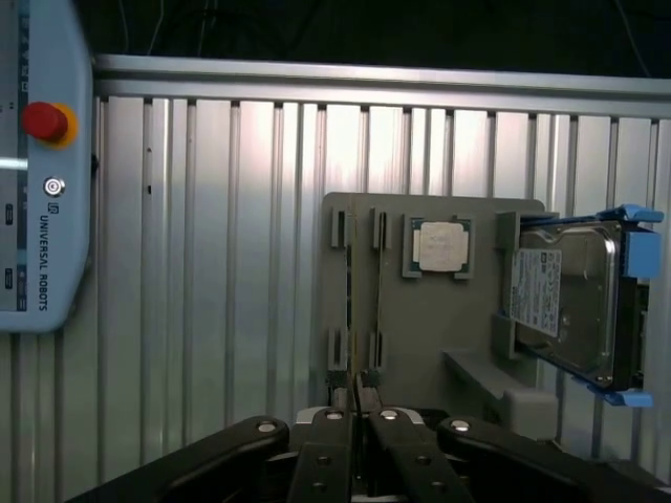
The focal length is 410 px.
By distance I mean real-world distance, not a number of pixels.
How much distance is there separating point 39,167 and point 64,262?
0.081m

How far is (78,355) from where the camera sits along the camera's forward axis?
0.382 m

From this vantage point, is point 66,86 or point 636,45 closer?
point 66,86

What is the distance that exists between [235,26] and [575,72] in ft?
3.258

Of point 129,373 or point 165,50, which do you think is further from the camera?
point 165,50

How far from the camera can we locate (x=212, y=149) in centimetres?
38.1

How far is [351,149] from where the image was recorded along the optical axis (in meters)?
0.385

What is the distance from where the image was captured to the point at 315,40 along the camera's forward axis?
1.133 meters

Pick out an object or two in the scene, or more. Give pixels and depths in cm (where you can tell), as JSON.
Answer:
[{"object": "ram", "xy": [355, 379]}, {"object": "teach pendant", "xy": [38, 169], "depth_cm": 33.8}]

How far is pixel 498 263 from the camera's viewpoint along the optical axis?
38.3 centimetres

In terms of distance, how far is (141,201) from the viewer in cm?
38.1

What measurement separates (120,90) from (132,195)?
0.098 metres

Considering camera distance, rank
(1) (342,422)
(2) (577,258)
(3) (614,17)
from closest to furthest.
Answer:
(1) (342,422), (2) (577,258), (3) (614,17)

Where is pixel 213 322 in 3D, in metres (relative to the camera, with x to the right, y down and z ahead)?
(-0.113, 0.061, 0.385)

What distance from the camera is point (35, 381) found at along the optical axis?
1.254ft

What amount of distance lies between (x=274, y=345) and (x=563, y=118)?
0.348 meters

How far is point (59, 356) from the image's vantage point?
15.06 inches

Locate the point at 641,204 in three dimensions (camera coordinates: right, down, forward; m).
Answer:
(0.296, -0.050, 0.394)
